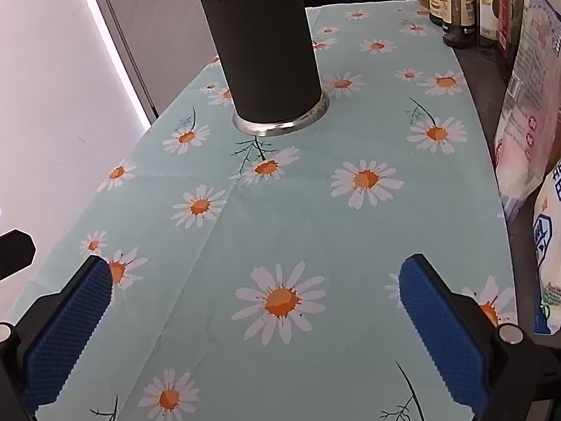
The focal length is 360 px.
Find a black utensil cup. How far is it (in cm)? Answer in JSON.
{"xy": [258, 28], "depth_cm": 33.3}
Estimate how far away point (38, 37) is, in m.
1.297
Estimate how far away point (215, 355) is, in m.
0.213
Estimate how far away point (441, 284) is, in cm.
8.7
